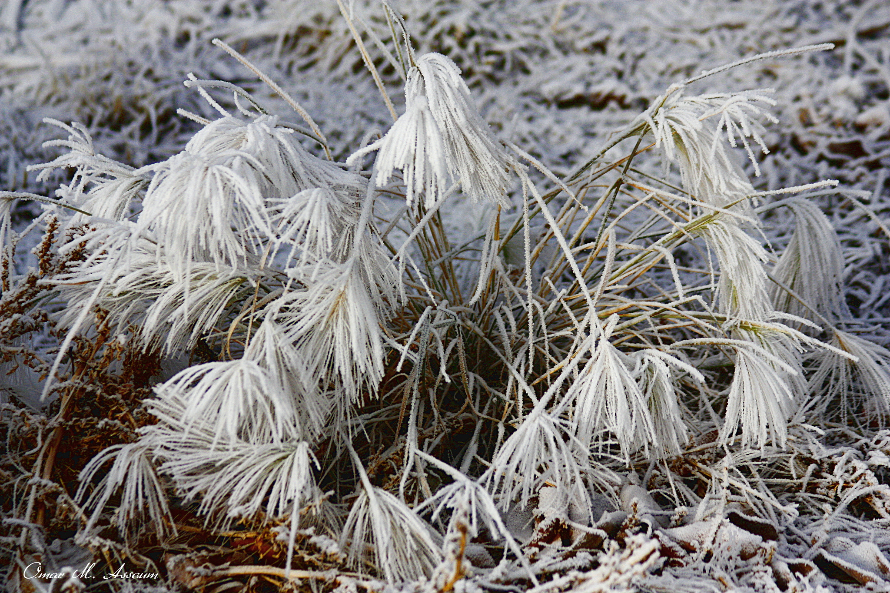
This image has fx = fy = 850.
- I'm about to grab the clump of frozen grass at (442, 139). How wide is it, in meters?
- 0.120 meters.
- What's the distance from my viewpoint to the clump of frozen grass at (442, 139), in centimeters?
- 69.1 centimeters.
